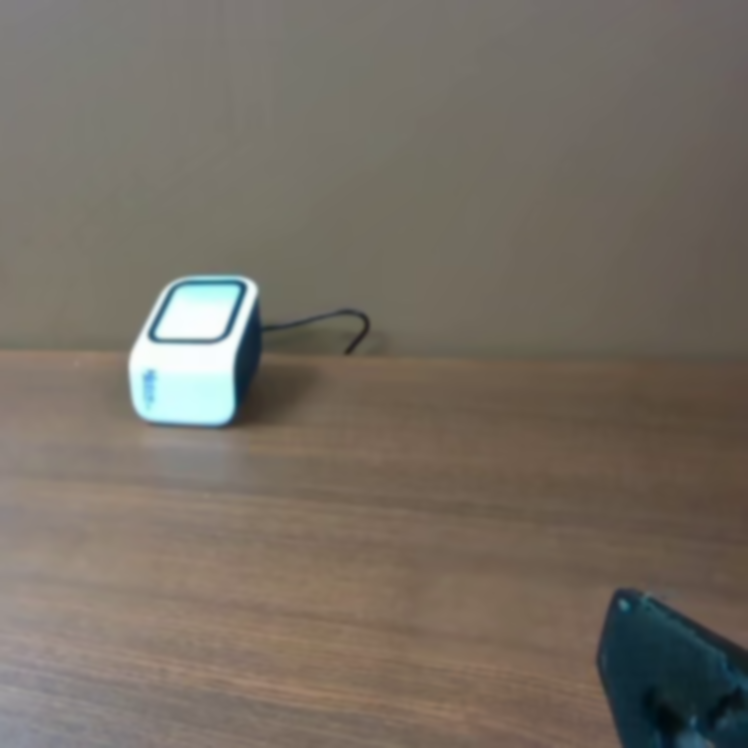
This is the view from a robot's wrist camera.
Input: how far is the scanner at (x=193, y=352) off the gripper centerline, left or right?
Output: Left 0.07 m.
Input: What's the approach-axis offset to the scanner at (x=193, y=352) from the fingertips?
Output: Roughly 0.41 m.
